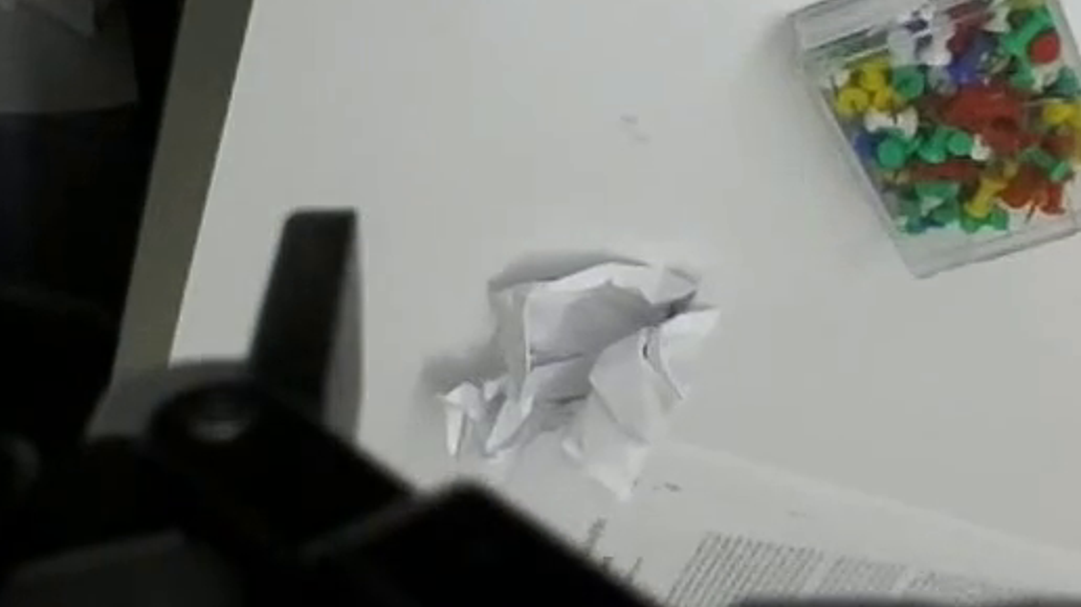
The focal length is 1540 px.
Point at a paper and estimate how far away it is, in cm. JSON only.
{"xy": [596, 342], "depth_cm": 51.5}
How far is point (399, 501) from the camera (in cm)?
9.9
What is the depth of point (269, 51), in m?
0.441
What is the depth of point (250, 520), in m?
0.103
